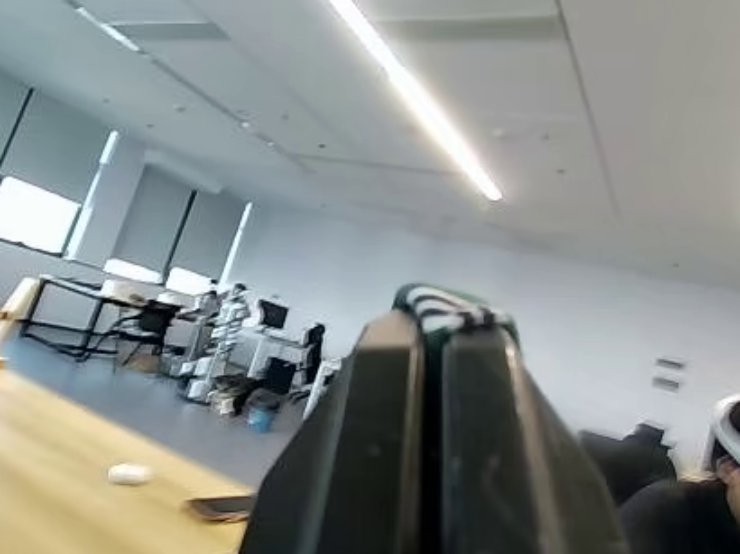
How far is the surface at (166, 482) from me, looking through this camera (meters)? Around 0.903m.
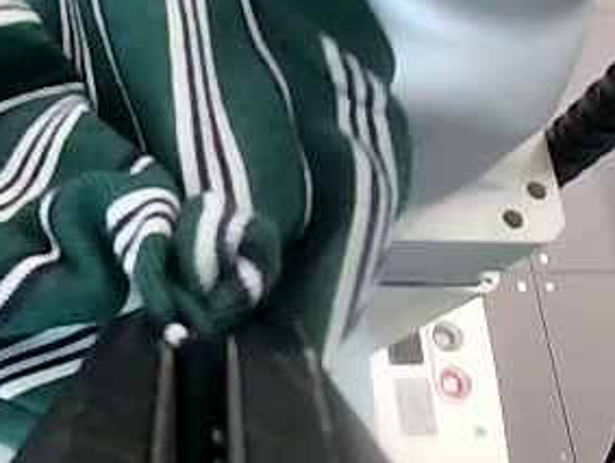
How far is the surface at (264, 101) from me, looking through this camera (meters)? Around 0.118m.
